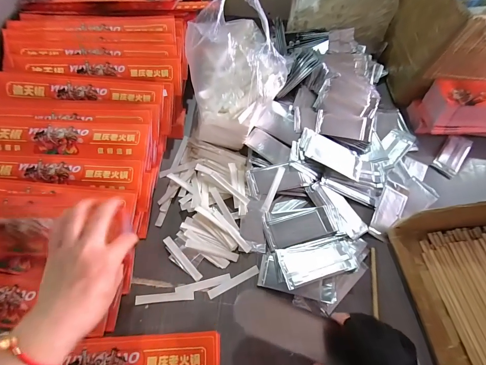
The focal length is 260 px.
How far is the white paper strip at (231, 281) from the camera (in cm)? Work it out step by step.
Edges: (208, 296), (258, 268)
Actual span ≈ 9.5 cm
Span in the image = √((258 − 208)² + (296 − 268)²) = 57 px
Depth = focal length × actual span / span in the image = 260 × 9.5 / 57 = 43.3 cm
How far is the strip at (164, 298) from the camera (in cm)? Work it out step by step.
Edges: (135, 300), (194, 295)
Actual span ≈ 9.5 cm
Span in the image = √((194 − 135)² + (300 − 295)²) = 59 px
Depth = focal length × actual span / span in the image = 260 × 9.5 / 59 = 41.9 cm
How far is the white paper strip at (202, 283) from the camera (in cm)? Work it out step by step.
Edges: (175, 292), (230, 277)
Actual span ≈ 9.3 cm
Span in the image = √((230 − 175)² + (292 − 277)²) = 57 px
Depth = focal length × actual span / span in the image = 260 × 9.3 / 57 = 42.4 cm
